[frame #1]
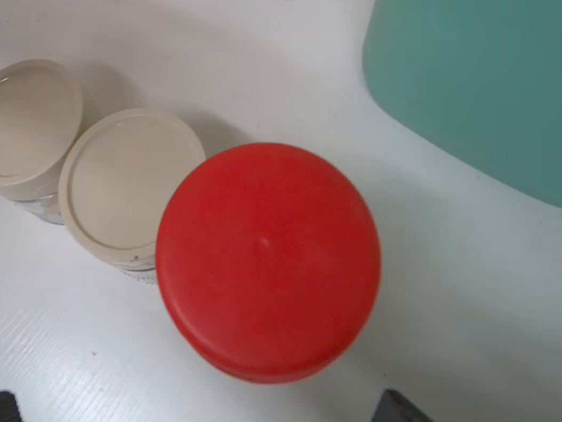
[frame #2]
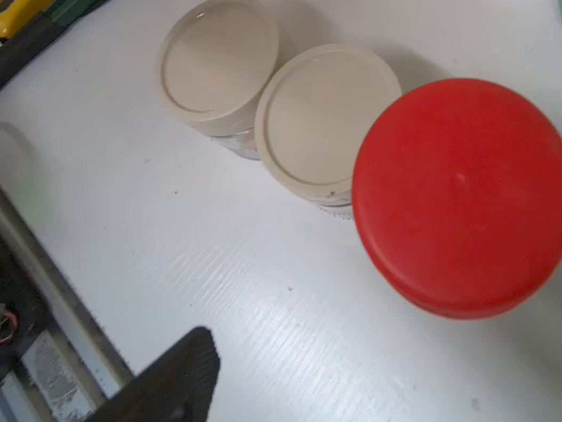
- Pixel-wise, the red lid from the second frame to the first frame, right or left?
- left
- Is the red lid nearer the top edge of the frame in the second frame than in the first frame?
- yes
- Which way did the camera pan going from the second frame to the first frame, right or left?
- right
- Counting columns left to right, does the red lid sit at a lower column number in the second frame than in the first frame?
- no
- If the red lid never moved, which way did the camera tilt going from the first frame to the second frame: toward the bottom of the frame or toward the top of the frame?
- toward the bottom of the frame
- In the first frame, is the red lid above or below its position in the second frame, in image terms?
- below
